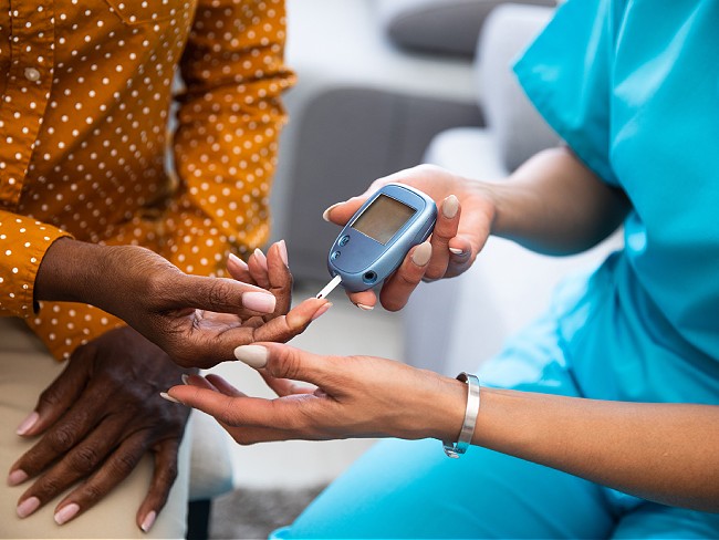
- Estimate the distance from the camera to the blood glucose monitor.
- 35.2 inches
